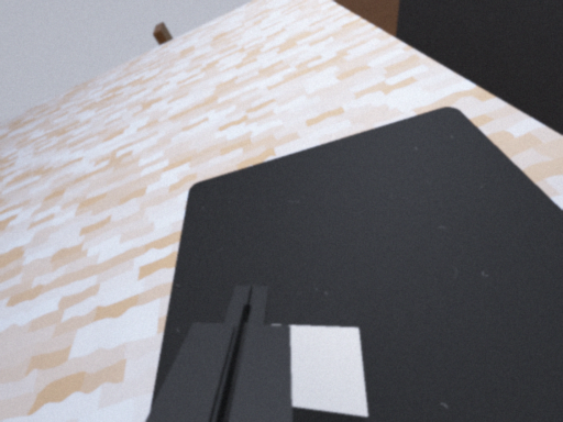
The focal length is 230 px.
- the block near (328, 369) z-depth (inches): 4.2
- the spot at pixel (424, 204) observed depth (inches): 6.3
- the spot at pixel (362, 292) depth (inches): 5.5
